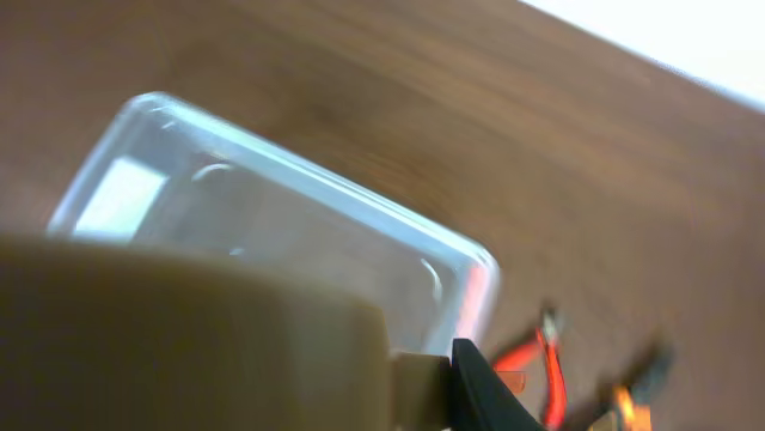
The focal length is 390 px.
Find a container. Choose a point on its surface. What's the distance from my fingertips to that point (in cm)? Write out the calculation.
Where the fingertips would meet: at (378, 356), depth ≈ 9.5 cm
Container: at (187, 186), depth ≈ 40.2 cm
Forward = object depth - fingertip depth = 40.2 - 9.5 = 30.7 cm
Right of the fingertips ≈ -20.0 cm
Down from the fingertips ≈ -6.4 cm
Total distance = sqrt(forward^2 + right^2 + down^2) = sqrt(30.7^2 + (-20.0)^2 + (-6.4)^2) = 37.2 cm
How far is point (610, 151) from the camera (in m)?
0.390
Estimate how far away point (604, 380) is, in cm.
35.2
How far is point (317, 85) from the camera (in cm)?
41.7
